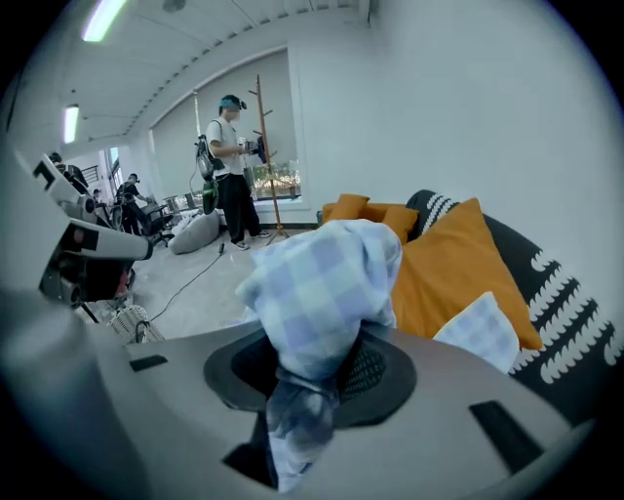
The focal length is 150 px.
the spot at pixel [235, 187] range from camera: 4.7 ft
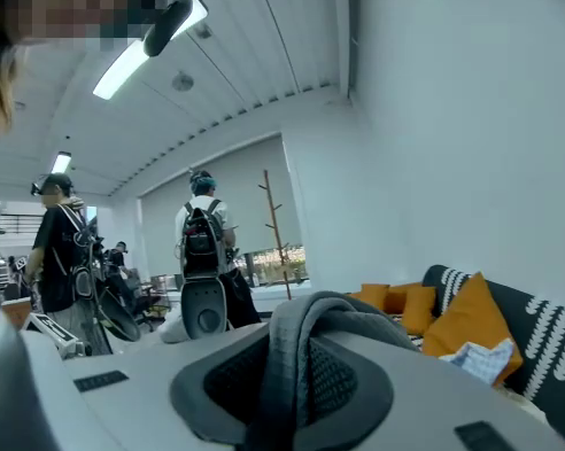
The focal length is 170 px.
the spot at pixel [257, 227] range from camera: 8.0 ft
